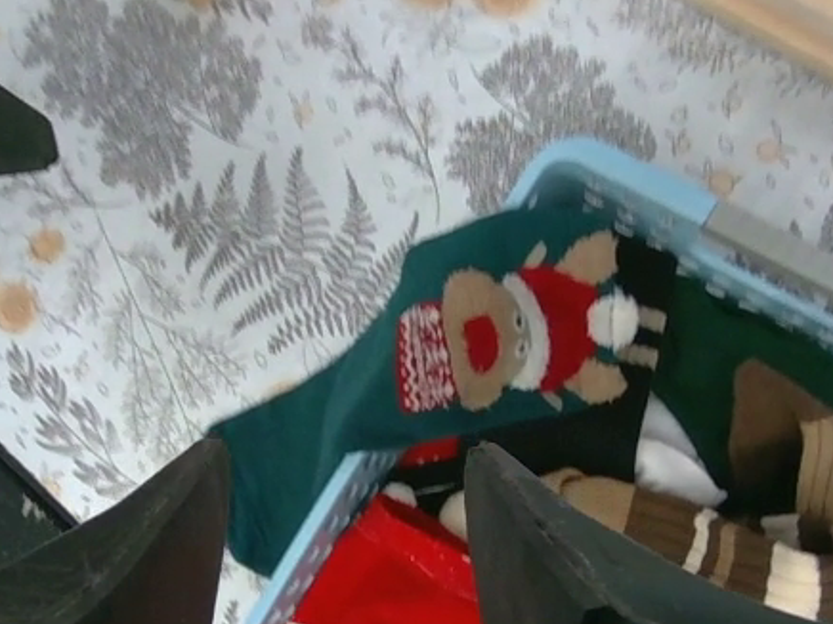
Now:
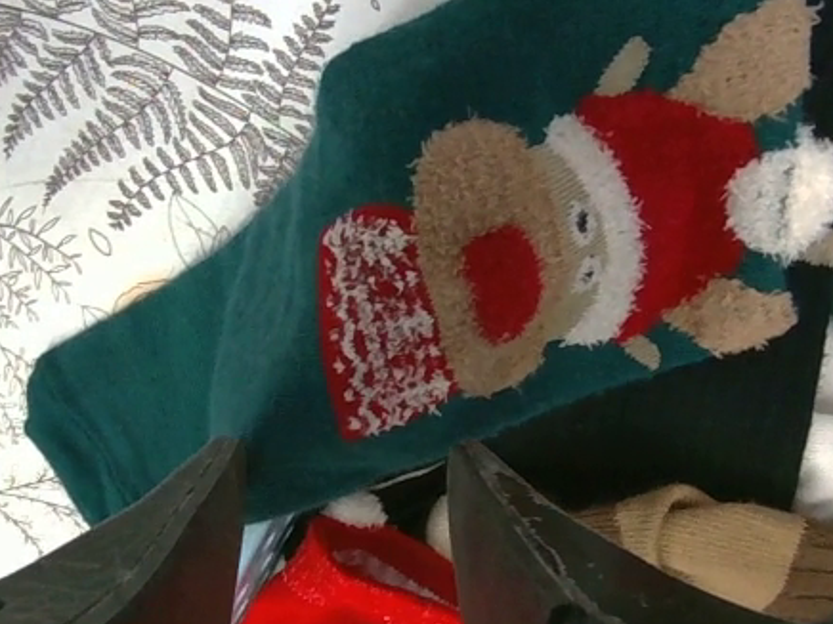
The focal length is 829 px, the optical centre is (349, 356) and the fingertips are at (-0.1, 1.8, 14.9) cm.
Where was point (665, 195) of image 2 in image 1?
[558, 314]
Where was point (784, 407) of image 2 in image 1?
[623, 432]
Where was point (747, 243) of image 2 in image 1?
[596, 341]
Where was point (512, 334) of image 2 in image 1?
[485, 370]
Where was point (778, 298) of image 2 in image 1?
[613, 371]
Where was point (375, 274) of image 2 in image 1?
[423, 332]
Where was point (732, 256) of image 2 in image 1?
[591, 348]
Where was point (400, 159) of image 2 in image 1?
[439, 285]
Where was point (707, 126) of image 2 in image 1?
[574, 284]
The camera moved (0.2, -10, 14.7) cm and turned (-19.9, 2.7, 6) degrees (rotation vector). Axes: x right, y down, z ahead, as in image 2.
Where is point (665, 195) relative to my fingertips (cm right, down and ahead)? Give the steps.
Match in image 1: (558, 314)
Lens distortion: small
Without the rotation = (558, 314) rotated by (19.9, -2.7, -6) degrees = (511, -12)
Shift in y = -12 - 195 = -207 px
Pixels from centre = -12 - 356 = -368 px
Depth = (focal length × move down - pixels from centre × move ahead) / shift = (829 × (-10) - (-368) × 14.7) / (-207) = (-8290 - (-5409.6)) / (-207) = -2880.4 / (-207) = 13.9 cm
Right of the camera = (x - centre x) × depth / focal length = (665 - 349) × 13.9 / 829 = 5.3 cm
Down from the camera = (y - centre y) × depth / focal length = (195 - 356) × 13.9 / 829 = -2.7 cm
From the fingertips = (right, down, depth) - fingertips = (5.3, -2.7, 13.9) - (-0.1, 1.8, 14.9) = (5.4, -4.5, -1.0) cm
Between the fingers? no
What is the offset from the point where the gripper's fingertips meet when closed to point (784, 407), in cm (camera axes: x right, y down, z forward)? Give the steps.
Match in image 1: (623, 432)
Lens distortion: small
Without the rotation = (623, 432) rotated by (19.9, -2.7, -6) degrees = (580, 112)
Shift in y = 112 - 407 = -295 px
Pixels from centre = 112 - 356 = -244 px
Depth = (focal length × move down - pixels from centre × move ahead) / shift = (829 × (-10) - (-244) × 14.7) / (-295) = (-8290 - (-3586.8)) / (-295) = -4703.2 / (-295) = 15.9 cm
Right of the camera = (x - centre x) × depth / focal length = (784 - 349) × 15.9 / 829 = 8.3 cm
Down from the camera = (y - centre y) × depth / focal length = (407 - 356) × 15.9 / 829 = 1.0 cm
From the fingertips = (right, down, depth) - fingertips = (8.3, 1.0, 15.9) - (-0.1, 1.8, 14.9) = (8.4, -0.8, 1.0) cm
Between the fingers? no
